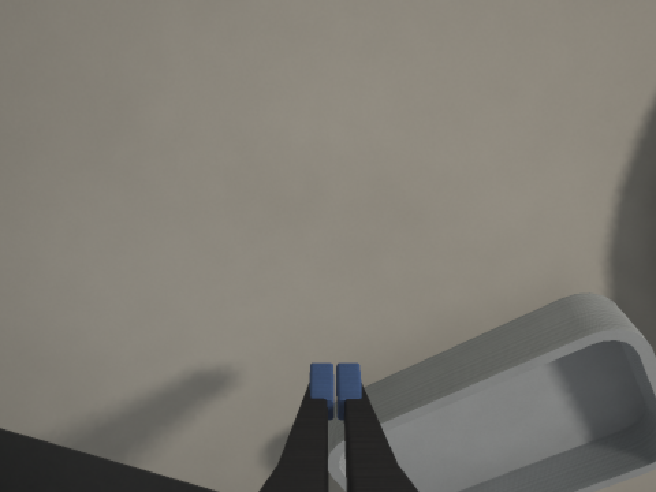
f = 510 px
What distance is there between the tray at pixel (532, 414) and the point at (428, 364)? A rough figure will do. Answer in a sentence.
The Euclidean distance from the tray at pixel (532, 414) to the point at (428, 364) measures 5 cm.
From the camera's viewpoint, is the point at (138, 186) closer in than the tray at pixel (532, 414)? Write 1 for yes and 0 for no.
1
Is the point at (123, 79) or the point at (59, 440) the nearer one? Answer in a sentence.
In this photo, of the point at (123, 79) and the point at (59, 440), the one closer to the camera is the point at (123, 79).
